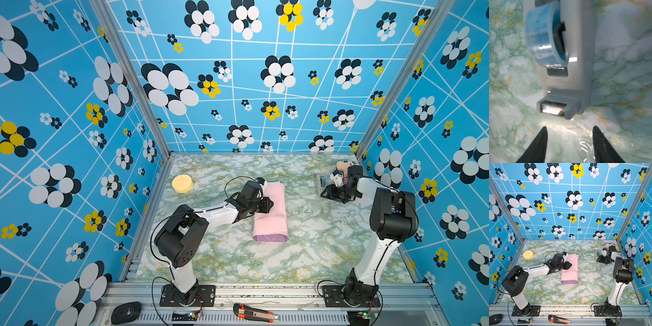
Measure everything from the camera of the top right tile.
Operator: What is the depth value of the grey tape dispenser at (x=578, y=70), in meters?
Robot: Around 0.077 m.
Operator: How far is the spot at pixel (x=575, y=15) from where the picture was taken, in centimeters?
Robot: I'd estimate 5.9 cm.
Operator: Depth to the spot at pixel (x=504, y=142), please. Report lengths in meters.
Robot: That's 0.189 m.
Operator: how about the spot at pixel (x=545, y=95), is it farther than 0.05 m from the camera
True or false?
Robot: true
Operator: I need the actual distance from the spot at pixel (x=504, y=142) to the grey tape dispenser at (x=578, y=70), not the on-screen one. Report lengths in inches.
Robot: Somewhere around 8.7 in.
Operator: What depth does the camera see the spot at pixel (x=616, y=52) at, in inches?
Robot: Around 3.8 in.
